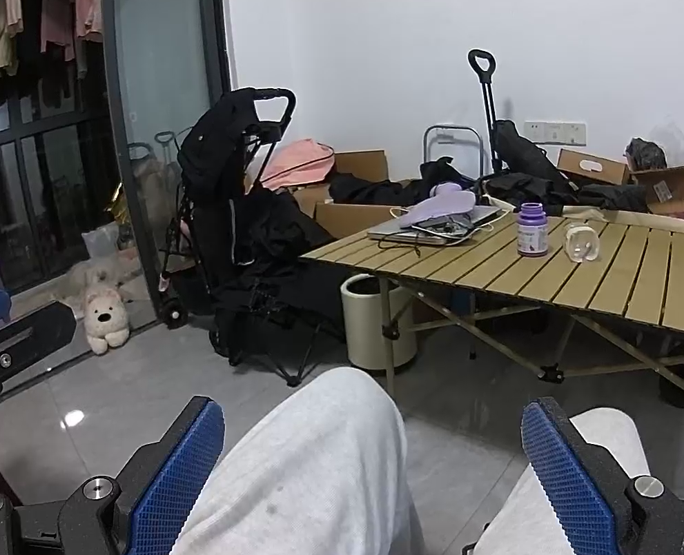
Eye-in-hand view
<question>Between the point at <60, 203> and the point at <493, 146>, which is at greater depth?</question>
<answer>The point at <60, 203>.</answer>
<question>Between the point at <442, 220> and the point at <366, 308>, which is at greater depth?</question>
<answer>The point at <366, 308>.</answer>
<question>Between the point at <656, 156> and the point at <135, 285>, which is at greater depth?</question>
<answer>The point at <135, 285>.</answer>
<question>The point at <635, 78> from the point at <656, 156>, distance?</question>
<answer>Around 33 cm.</answer>
<question>Estimate the distance between the camera and the point at <635, 78>.</question>
<answer>Around 111 cm.</answer>
<question>distance between the point at <135, 285> and the point at <366, 308>?</question>
<answer>Around 168 cm.</answer>
<question>Kindly provide the distance between the point at <442, 220> and the point at <60, 203>.</question>
<answer>Around 320 cm.</answer>
